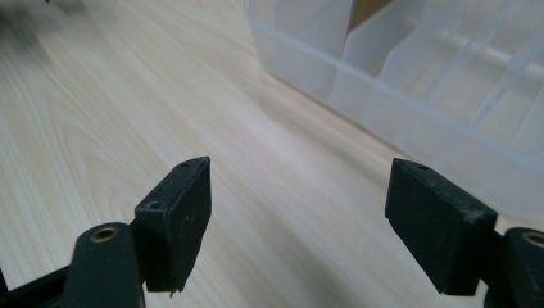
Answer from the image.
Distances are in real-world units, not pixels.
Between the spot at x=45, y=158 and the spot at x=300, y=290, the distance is 20.1 centimeters.
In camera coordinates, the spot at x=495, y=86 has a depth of 20.1 centimeters.
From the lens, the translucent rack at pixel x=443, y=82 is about 20.8 centimeters away.
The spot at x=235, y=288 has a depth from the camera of 14.6 centimeters.
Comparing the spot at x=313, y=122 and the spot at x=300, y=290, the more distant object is the spot at x=313, y=122.
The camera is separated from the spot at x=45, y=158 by 20.2 centimeters.
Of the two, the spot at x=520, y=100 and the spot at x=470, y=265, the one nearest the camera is the spot at x=470, y=265.
